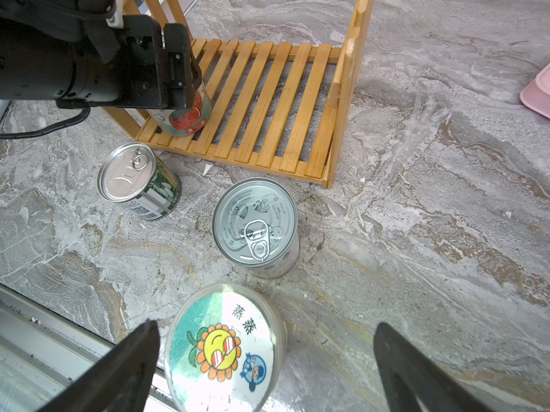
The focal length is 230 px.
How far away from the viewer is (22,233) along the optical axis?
1.071ft

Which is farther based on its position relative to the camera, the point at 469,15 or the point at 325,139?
the point at 469,15

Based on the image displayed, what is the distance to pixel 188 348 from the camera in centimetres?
16.3

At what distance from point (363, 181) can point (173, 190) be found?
0.239 m

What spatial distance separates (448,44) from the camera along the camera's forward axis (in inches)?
13.33

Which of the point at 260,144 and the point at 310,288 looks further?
the point at 260,144

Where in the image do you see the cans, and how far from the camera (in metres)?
(255, 222), 0.197 metres

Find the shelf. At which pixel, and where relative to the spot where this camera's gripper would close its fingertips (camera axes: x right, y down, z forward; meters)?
[281, 103], offset (0.011, -0.180, 0.218)

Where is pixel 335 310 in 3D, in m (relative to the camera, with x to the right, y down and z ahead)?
(0.061, 0.099, 0.238)

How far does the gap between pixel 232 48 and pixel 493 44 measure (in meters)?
0.373

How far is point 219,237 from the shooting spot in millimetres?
197

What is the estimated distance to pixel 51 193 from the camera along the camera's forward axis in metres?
0.346

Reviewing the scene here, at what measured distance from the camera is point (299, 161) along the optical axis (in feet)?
0.921

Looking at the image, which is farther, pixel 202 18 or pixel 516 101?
pixel 202 18

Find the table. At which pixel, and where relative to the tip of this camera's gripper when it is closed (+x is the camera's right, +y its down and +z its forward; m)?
(449, 249), offset (0.182, -0.008, 0.148)

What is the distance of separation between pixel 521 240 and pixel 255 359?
27.7cm

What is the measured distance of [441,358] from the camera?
0.214 meters

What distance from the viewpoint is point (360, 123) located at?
311 millimetres

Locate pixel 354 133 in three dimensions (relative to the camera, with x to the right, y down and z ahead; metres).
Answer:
(0.103, -0.090, 0.308)

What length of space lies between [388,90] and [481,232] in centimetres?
20.0
